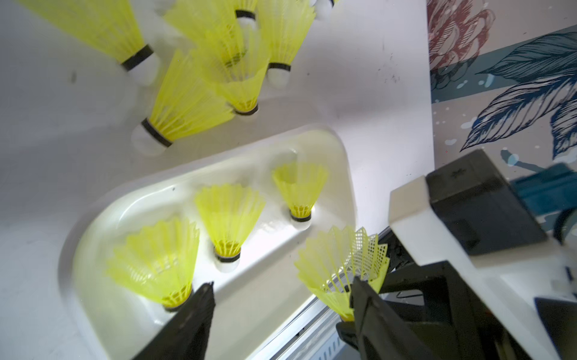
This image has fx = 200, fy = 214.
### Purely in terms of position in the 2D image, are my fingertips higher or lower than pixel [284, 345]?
Higher

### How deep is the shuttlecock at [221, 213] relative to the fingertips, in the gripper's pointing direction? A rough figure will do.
0.09 m

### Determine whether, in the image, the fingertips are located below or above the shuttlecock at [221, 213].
Below

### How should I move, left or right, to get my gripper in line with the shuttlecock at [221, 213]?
Left

